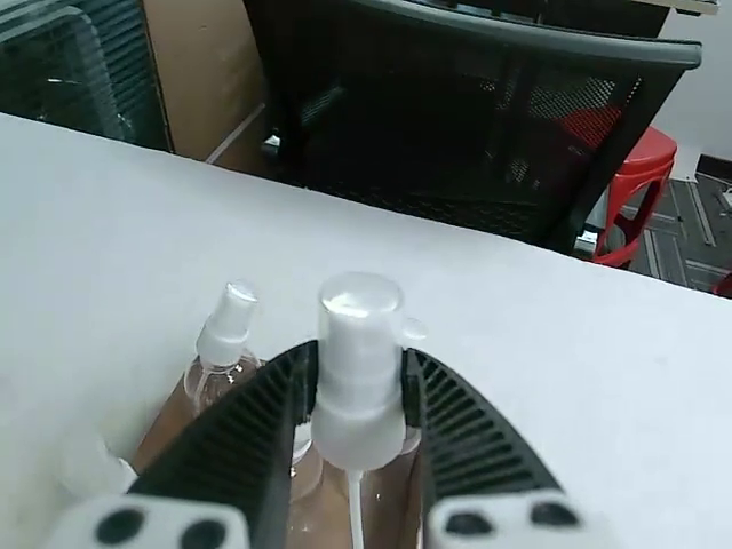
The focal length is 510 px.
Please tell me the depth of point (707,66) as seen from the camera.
Approx. 165.1cm
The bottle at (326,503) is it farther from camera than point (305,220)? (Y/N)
N
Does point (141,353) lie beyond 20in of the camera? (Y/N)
N
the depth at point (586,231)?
Approx. 71.5cm
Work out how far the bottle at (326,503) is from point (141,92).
Approx. 106.2cm
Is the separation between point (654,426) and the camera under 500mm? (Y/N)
Y
